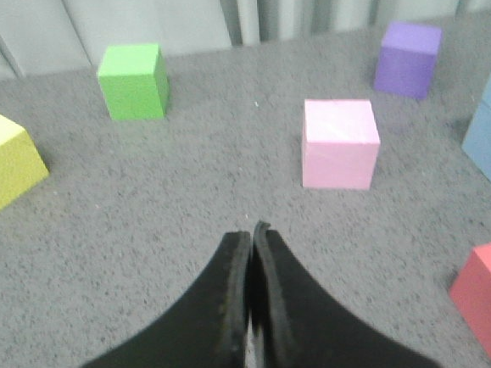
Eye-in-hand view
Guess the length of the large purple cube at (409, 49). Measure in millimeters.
~82 mm.
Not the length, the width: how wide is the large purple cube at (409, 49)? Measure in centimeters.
~5.8 cm.
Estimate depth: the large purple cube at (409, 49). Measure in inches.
~18.0 in.
